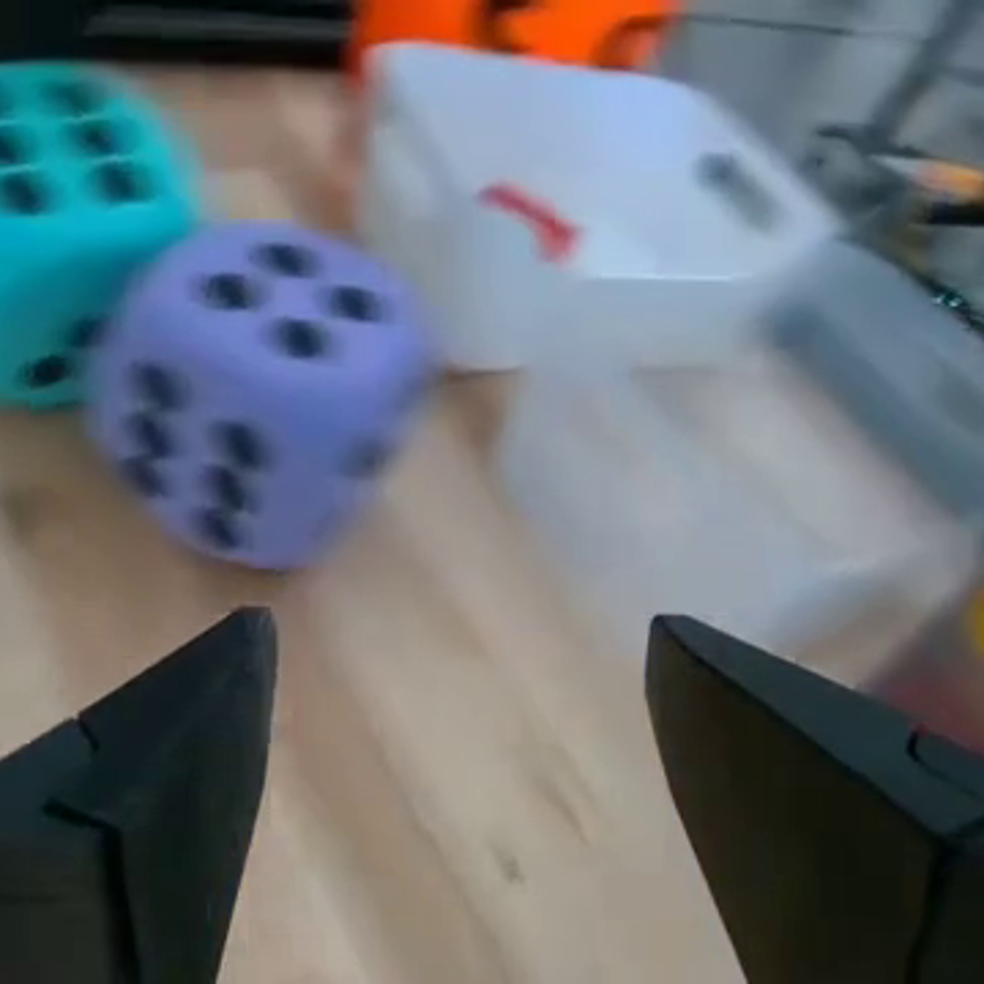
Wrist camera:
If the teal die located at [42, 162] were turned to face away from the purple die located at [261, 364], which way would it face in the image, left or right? left
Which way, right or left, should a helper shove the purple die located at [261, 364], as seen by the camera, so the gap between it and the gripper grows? left
